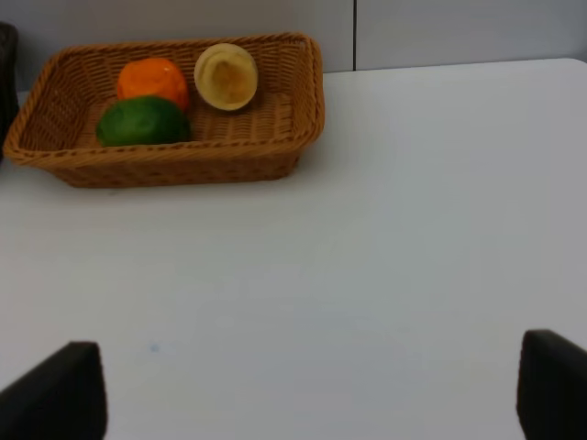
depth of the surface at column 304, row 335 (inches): 16.3
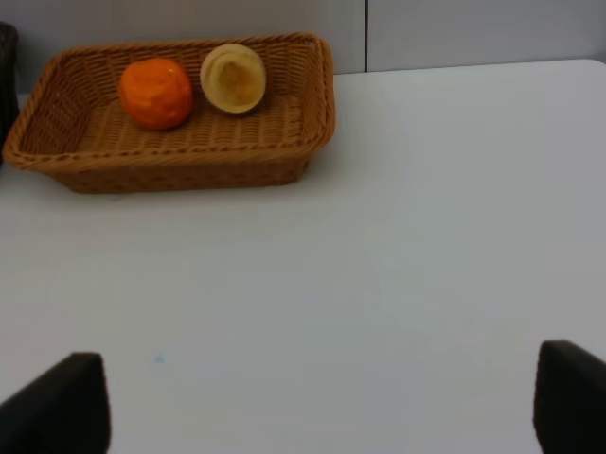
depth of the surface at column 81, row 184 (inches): 20.6
